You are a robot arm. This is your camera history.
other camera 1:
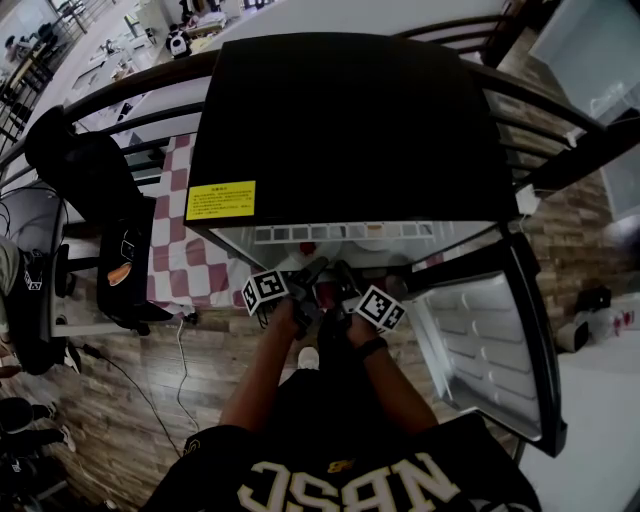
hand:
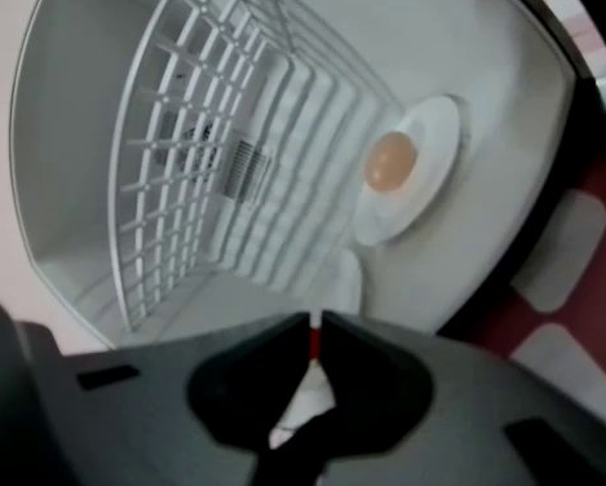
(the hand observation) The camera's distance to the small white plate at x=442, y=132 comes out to 106 mm.
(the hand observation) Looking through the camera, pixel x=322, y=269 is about 317 mm away.
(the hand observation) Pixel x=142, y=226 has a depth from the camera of 144 mm.
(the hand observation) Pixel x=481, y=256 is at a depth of 74 mm.
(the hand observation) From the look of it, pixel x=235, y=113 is 198 mm from the camera.
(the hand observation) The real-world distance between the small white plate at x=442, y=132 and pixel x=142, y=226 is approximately 252 mm.
